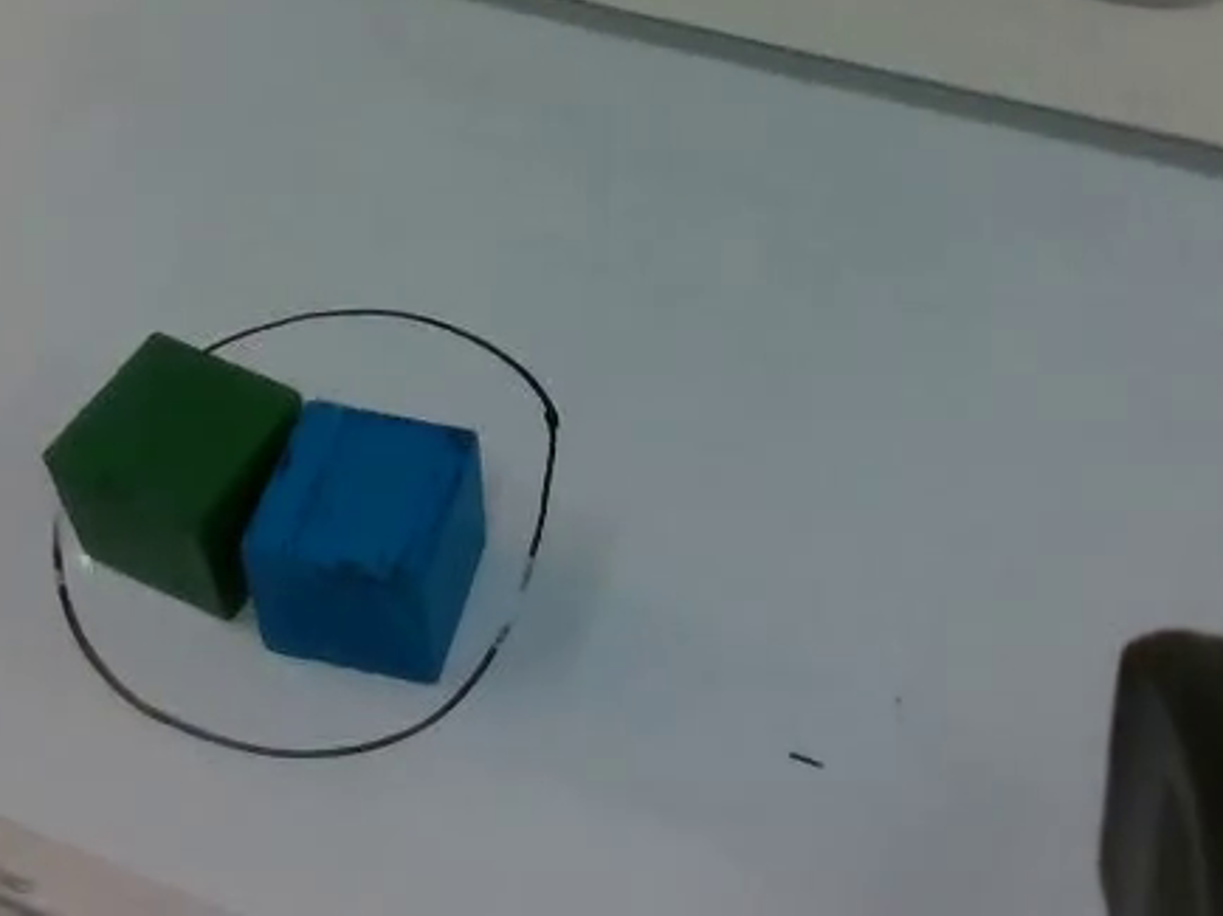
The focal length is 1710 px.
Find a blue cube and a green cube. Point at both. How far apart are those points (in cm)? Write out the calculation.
Blue cube: pixel (364, 542), depth ≈ 42.7 cm
Green cube: pixel (164, 463), depth ≈ 44.7 cm
Offset across the image ≈ 5.7 cm
Depth offset = 44.7 − 42.7 = 2.0 cm
Distance = √(offset across the image² + depth offset²) = √(5.7² + 2.0²) = 6.0 cm
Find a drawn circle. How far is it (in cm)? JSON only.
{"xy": [207, 677], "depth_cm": 46.0}
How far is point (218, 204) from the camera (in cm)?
59.1
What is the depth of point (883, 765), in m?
0.44
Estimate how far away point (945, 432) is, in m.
0.52
